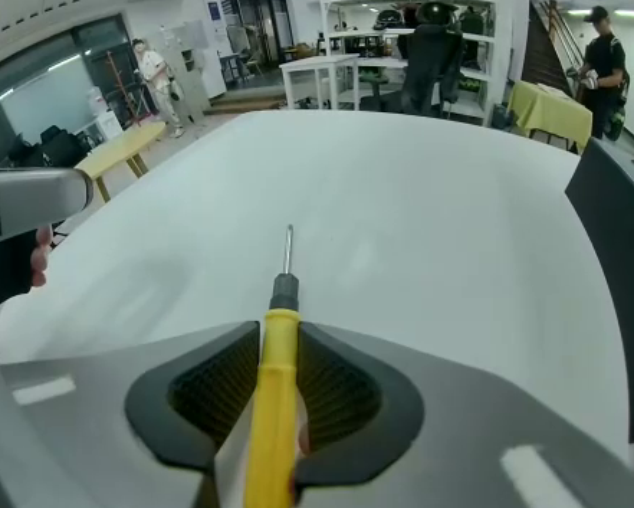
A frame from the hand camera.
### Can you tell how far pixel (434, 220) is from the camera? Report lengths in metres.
About 0.18 m.

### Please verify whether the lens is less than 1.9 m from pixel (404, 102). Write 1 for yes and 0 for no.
1

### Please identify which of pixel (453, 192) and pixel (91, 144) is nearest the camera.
Pixel (453, 192).

